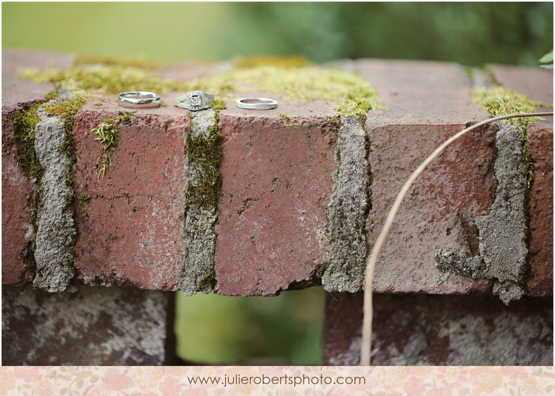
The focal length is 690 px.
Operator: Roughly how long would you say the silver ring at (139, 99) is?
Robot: Estimated 0.022 m.
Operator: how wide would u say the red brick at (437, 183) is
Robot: Best guess: 0.060 m.
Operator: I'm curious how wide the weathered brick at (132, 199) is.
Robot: About 0.054 m.
